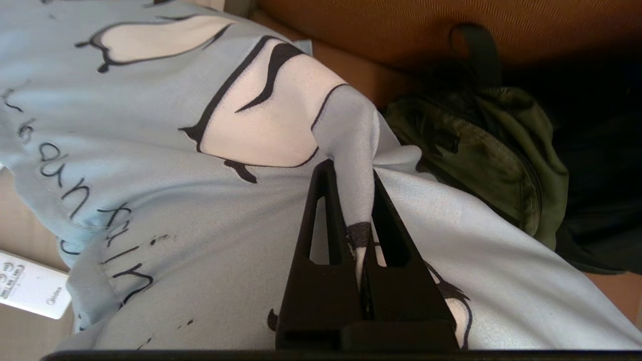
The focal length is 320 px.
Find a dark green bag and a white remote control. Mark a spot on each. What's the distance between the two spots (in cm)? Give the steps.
Dark green bag: at (491, 150), depth ≈ 35.5 cm
White remote control: at (29, 291), depth ≈ 35.7 cm
Offset across the image ≈ 53.6 cm
Depth offset = 35.7 - 35.5 = 0.2 cm
Distance = sqrt(offset across the image^2 + depth offset^2) = sqrt(53.6^2 + 0.2^2) = 53.6 cm
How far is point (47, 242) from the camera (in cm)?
37.2
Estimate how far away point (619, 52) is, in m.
0.31
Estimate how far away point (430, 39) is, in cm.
37.9
